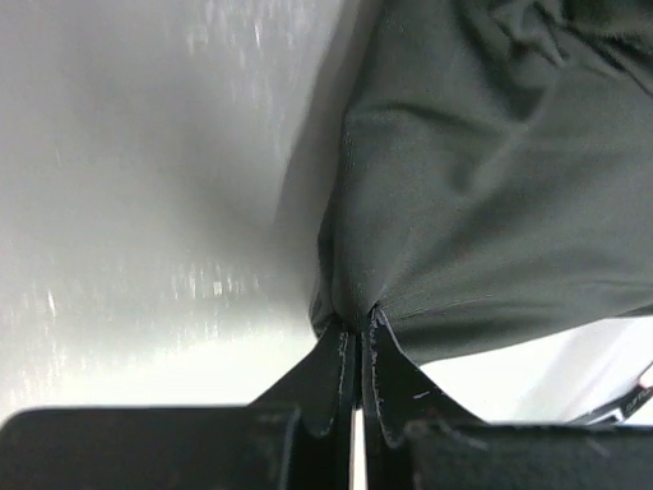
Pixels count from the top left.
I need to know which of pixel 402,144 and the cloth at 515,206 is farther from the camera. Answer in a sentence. Between pixel 402,144 and the cloth at 515,206, the object deeper in the scene is the cloth at 515,206.
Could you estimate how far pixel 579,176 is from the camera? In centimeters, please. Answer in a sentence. Pixel 579,176 sits 15.9 centimeters from the camera.
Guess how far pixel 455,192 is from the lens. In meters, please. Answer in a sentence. Pixel 455,192 is at a depth of 0.140 meters.
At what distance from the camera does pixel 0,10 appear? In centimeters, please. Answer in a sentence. Pixel 0,10 is at a depth of 7.4 centimeters.
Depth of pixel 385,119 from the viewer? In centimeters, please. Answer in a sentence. The estimated depth of pixel 385,119 from the camera is 11.7 centimeters.
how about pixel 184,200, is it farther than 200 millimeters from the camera No.
